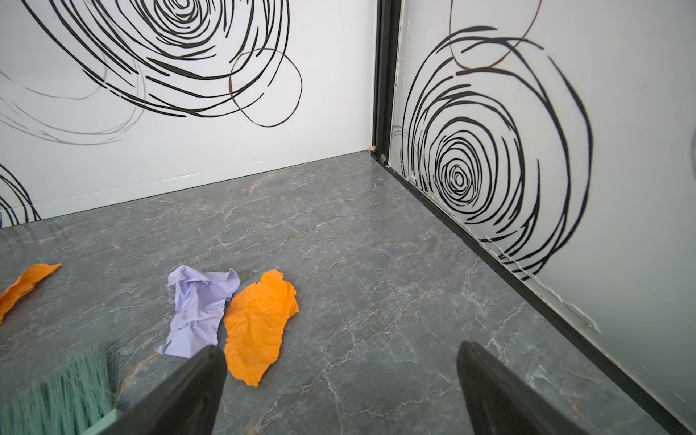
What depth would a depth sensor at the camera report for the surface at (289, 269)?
I'd estimate 27.1 cm.
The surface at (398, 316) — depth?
Roughly 22.0 cm.
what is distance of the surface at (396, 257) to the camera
It's about 27.5 cm away.
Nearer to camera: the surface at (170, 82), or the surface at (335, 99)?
That's the surface at (170, 82).
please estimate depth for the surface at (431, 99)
Depth: 37.8 cm.
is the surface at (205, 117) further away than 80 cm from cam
No.
